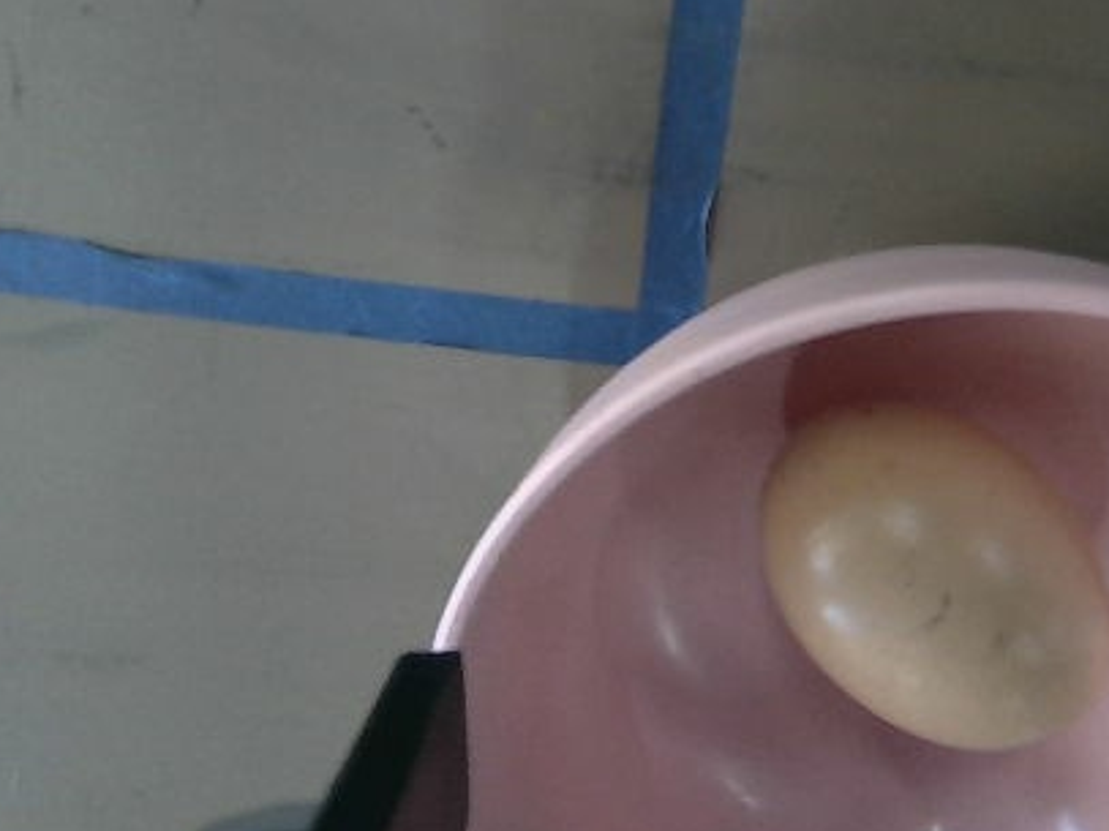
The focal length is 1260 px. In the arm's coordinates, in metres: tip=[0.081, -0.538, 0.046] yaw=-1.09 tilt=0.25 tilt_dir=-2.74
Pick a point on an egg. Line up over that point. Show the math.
Egg: at (930, 573)
Going straight down, the gripper lands at: (791, 551)
Gap right in the picture ≈ 0.021 m
Gap up in the picture ≈ -0.002 m
Picture right, in the arm's axes = (cos(yaw), sin(yaw)) = (cos(-1.09), sin(-1.09)) = (0.462, -0.887)
Picture up, in the arm's axes = (-sin(yaw), cos(yaw)) = (0.887, 0.462)
Move = gap right × picture right + gap up × picture up = 0.021 × (0.462, -0.887) + (-0.002) × (0.887, 0.462) = (0.008, -0.020) m
Target = tip + move = (0.081, -0.538) + (0.008, -0.020) = (0.089, -0.558) m
Distance to move = √(0.008² + (-0.020)²) = 0.022 m
Lined up before the move (within 0.02 m)? 0.022 ≥ 0.02, so no
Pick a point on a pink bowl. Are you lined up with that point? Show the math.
Pink bowl: at (663, 745)
Going straight down, the gripper lands at: (791, 551)
Gap right in the picture ≈ -0.020 m
Gap up in the picture ≈ -0.029 m
Picture right, in the arm's axes = (cos(yaw), sin(yaw)) = (cos(-1.09), sin(-1.09)) = (0.462, -0.887)
Picture up, in the arm's axes = (-sin(yaw), cos(yaw)) = (0.887, 0.462)
Move = gap right × picture right + gap up × picture up = -0.020 × (0.462, -0.887) + (-0.029) × (0.887, 0.462) = (-0.035, 0.004) m
Target = tip + move = (0.081, -0.538) + (-0.035, 0.004) = (0.046, -0.534) m
Distance to move = √((-0.035)² + 0.004²) = 0.035 m
Lined up (within 0.02 m)? 0.035 ≥ 0.02, so no
